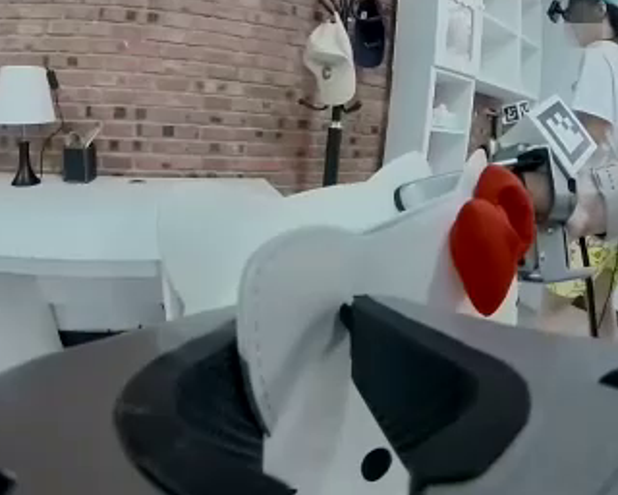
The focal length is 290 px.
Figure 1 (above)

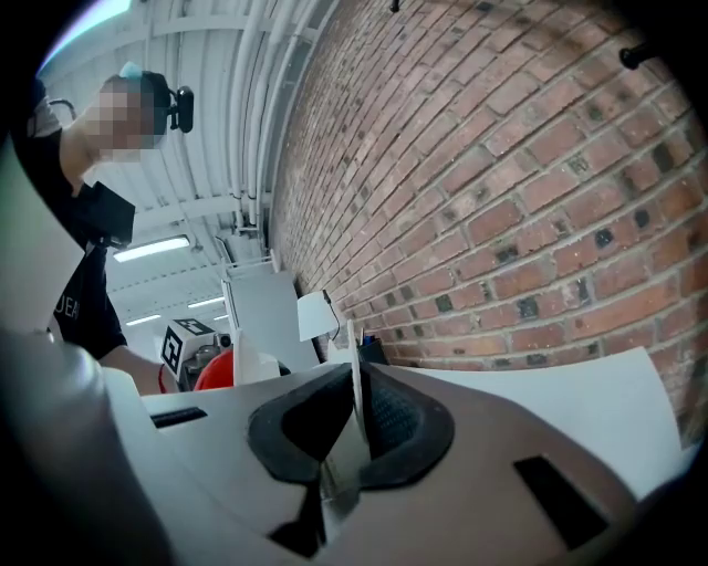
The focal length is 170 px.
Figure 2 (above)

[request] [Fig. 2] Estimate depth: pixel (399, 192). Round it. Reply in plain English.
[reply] From the lens, pixel (399, 192) is about 42cm away.
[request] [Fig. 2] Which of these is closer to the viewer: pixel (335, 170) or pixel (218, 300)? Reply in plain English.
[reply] From the camera's viewpoint, the closer of pixel (335, 170) and pixel (218, 300) is pixel (335, 170).
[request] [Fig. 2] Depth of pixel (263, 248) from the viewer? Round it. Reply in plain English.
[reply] The distance between the lens and pixel (263, 248) is 274cm.
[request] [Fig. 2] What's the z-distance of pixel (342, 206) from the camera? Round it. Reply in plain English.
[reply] The z-distance from the camera to pixel (342, 206) is 65cm.
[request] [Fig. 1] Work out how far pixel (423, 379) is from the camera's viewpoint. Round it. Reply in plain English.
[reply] Looking through the camera, pixel (423, 379) is about 8cm away.
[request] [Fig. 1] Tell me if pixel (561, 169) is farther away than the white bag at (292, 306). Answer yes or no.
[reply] yes
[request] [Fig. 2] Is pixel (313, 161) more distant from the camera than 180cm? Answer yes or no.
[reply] no
